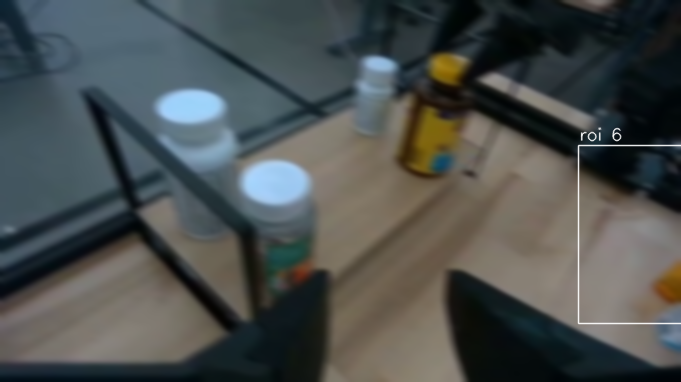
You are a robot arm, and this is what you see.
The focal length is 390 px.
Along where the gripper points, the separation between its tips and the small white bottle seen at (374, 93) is 17 inches.
